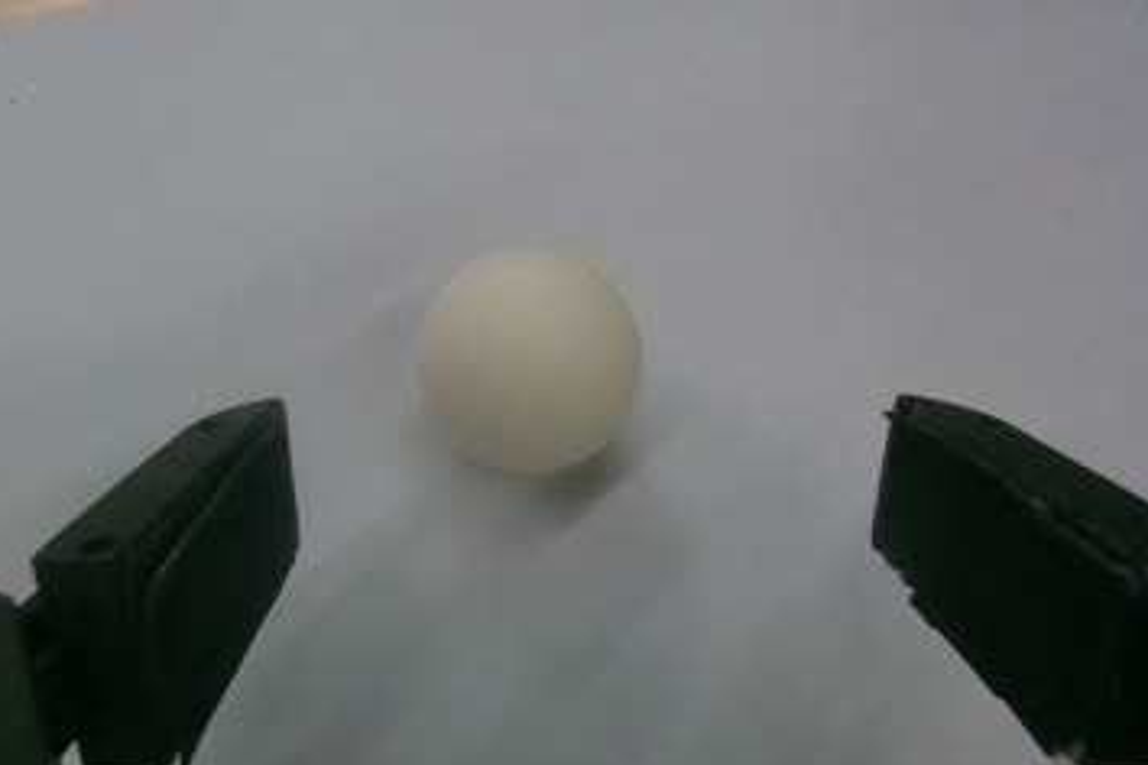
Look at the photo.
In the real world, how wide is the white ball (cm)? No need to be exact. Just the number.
4
